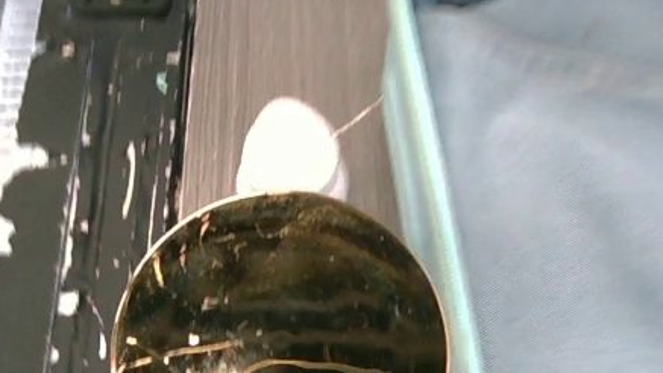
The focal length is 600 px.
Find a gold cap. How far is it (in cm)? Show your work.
Pixel: (276, 351)
Edges: (116, 358), (446, 358)
Size in pixels = 446 - 116 = 330 px
True size ≈ 4.7 cm
Depth = focal length * true size / size in pixels = 600 * 4.7 / 330 = 8.5 cm
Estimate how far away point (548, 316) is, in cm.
24.8
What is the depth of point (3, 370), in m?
0.325
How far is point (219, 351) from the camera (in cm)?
8.4
